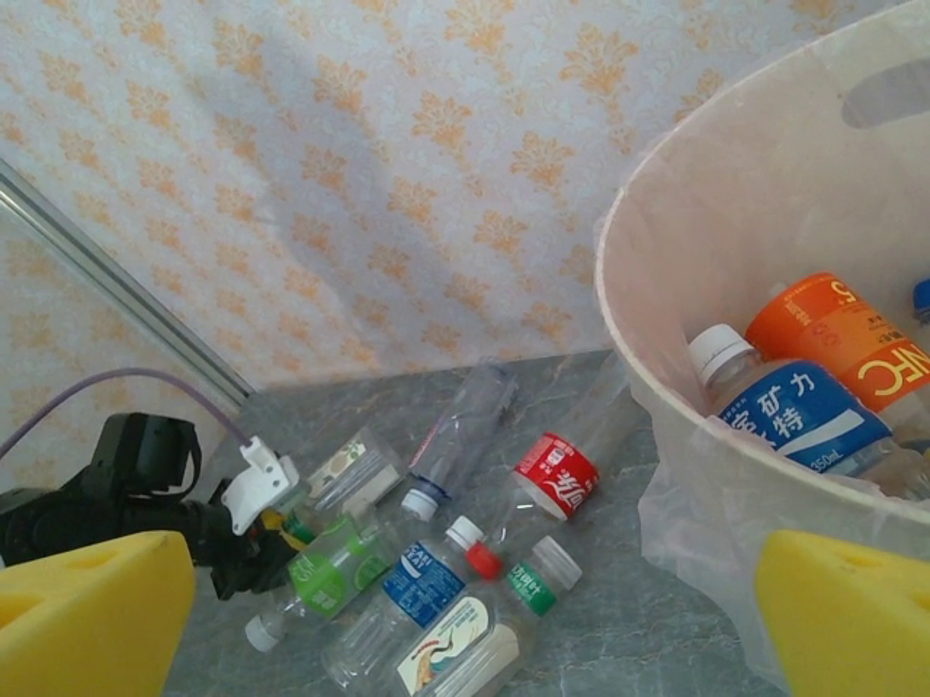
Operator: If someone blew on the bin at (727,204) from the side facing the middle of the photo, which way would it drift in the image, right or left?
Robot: right
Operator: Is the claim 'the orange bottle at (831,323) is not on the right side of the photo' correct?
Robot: no
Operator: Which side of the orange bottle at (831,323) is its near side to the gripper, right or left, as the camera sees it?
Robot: left
